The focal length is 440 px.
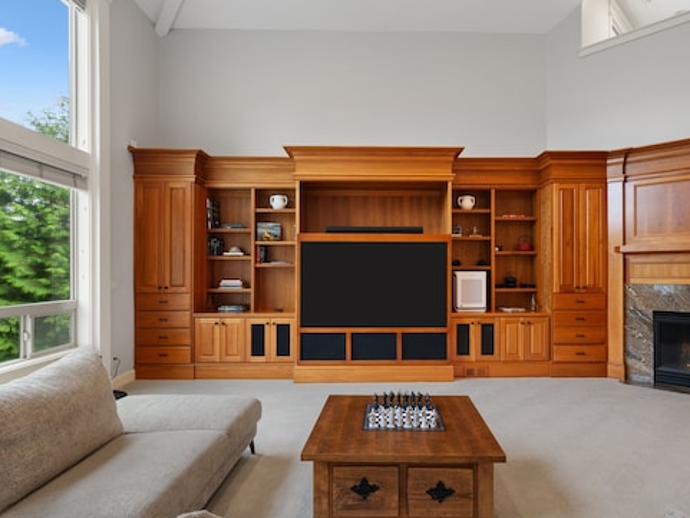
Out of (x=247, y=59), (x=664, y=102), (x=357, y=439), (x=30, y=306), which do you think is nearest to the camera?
(x=357, y=439)

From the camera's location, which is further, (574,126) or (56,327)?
(574,126)

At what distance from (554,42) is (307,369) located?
16.2 ft

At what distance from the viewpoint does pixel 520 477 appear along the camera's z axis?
245 cm

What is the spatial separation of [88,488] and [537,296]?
15.6 ft

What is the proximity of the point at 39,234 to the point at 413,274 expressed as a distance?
3.39 metres

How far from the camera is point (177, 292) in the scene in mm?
4873

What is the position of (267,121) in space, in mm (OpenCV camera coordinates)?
(-938, -1704, 5469)

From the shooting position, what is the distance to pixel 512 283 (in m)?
5.11

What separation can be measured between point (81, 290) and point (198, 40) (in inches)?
130

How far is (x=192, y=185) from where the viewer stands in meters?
4.88

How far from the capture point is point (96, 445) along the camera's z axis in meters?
1.98

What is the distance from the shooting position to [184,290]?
16.0 feet

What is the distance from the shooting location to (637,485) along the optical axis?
2.31 meters

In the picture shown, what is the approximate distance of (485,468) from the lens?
6.16 ft

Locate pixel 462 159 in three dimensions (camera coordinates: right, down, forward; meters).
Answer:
(1.37, -1.14, 4.94)

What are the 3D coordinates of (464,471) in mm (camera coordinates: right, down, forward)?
(527, 932, 1880)

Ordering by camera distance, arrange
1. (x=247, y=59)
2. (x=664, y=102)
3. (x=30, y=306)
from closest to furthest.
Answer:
(x=30, y=306) < (x=664, y=102) < (x=247, y=59)

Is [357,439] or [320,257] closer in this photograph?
[357,439]

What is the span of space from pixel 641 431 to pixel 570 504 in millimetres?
1422

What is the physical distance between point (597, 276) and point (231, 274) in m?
4.27

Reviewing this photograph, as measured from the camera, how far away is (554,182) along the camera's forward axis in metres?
4.69

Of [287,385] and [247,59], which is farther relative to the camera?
[247,59]
